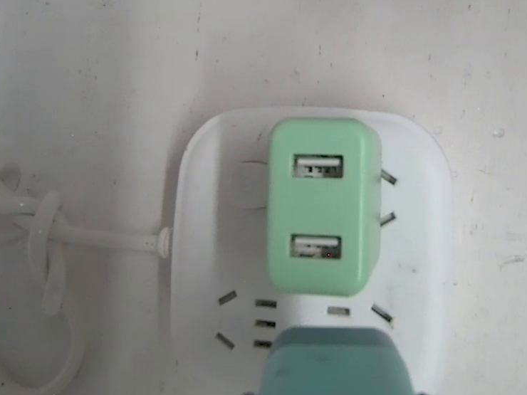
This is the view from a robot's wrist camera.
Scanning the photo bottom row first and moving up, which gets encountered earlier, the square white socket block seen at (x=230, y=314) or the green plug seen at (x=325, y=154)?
the square white socket block
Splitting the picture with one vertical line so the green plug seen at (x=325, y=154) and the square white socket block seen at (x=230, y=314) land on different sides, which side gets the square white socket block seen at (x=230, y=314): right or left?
left
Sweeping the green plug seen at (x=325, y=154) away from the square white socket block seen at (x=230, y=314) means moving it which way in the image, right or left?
right
